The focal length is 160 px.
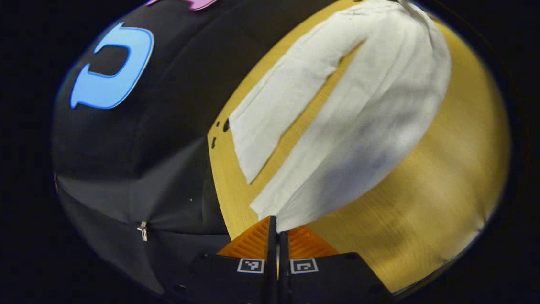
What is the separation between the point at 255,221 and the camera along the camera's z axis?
9.30 inches

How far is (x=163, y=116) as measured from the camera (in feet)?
1.343

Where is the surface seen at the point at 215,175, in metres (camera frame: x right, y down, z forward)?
(-0.150, 0.075, 0.400)

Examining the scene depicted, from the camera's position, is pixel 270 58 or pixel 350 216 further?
pixel 270 58

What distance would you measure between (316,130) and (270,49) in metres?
0.435

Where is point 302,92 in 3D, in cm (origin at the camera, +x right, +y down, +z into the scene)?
(5.6, -11.9, 24.6)

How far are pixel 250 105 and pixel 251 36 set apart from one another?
0.280 meters

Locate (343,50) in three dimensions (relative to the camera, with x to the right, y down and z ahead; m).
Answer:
(0.131, -0.211, 0.198)

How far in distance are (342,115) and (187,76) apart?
440 millimetres

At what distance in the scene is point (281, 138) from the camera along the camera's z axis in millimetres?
253

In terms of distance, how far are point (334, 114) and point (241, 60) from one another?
0.404m

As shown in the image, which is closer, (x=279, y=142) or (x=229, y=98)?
(x=279, y=142)

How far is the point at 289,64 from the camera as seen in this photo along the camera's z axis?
0.977ft

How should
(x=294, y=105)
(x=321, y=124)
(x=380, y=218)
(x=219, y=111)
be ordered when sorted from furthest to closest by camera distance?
(x=219, y=111)
(x=294, y=105)
(x=321, y=124)
(x=380, y=218)

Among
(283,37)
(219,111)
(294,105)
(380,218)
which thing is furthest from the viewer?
(219,111)

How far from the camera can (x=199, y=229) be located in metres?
0.548

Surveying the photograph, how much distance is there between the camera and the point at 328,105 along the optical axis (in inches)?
7.79

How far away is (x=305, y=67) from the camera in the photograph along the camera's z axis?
25.7 centimetres

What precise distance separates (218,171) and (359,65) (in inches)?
16.33

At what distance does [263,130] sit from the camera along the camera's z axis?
291mm

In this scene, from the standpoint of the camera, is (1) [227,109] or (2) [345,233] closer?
(2) [345,233]

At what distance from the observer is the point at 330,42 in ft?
0.740

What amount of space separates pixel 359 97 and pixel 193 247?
77.7 centimetres
